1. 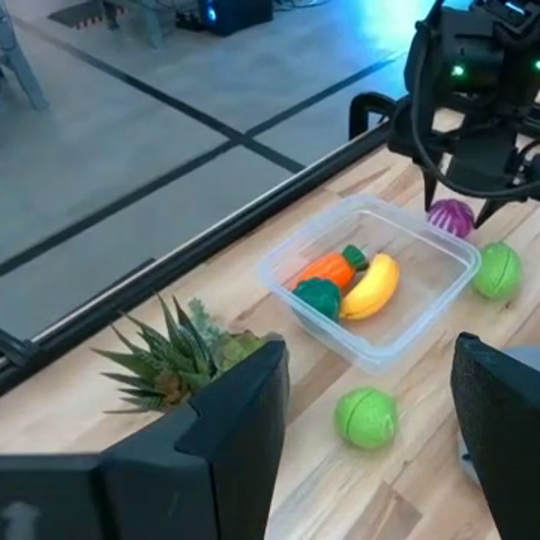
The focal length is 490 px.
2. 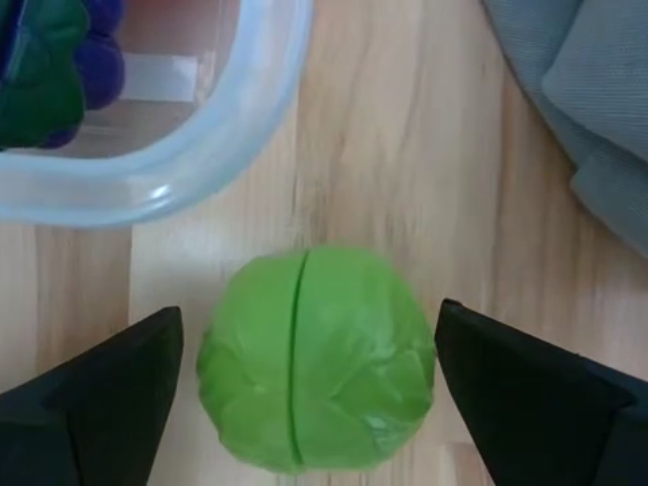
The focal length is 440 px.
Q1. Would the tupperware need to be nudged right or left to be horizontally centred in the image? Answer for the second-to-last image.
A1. left

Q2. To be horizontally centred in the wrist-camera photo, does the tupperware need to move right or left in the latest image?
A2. right

